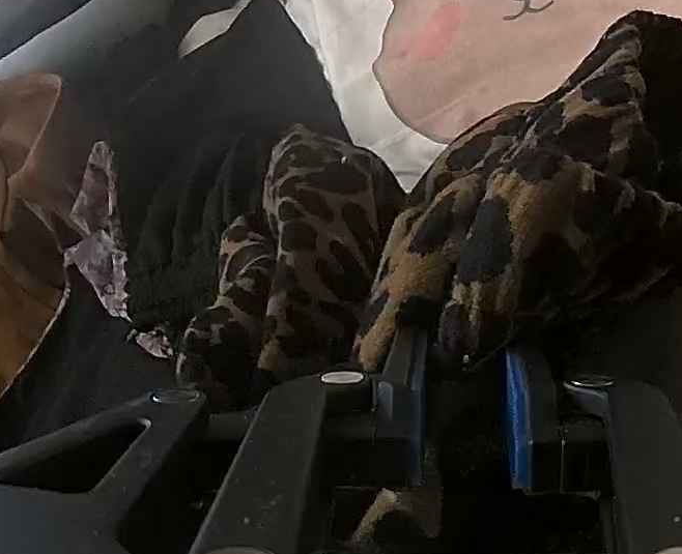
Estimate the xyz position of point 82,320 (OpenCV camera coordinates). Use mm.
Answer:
(-219, 41, 629)

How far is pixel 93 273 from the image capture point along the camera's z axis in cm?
60.2

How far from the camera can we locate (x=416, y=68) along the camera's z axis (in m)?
0.411

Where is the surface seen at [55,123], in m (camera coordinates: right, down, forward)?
(-0.237, -0.117, 0.595)

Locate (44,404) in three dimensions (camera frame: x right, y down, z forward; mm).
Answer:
(-252, 112, 613)

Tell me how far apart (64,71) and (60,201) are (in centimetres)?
11.3

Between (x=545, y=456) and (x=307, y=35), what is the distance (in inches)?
19.53

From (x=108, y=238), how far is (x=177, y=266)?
13.2 centimetres

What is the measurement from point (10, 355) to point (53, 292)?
0.237 ft

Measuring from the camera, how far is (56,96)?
1.946 feet

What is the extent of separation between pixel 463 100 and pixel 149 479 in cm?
32.5

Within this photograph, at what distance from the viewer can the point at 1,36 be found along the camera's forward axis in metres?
0.771

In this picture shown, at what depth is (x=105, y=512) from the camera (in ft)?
0.231

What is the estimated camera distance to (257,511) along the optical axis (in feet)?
0.233

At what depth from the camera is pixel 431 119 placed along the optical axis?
39.2 cm

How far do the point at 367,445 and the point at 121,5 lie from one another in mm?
689

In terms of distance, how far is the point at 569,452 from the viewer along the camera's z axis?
0.089 metres

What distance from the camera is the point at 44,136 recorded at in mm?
595
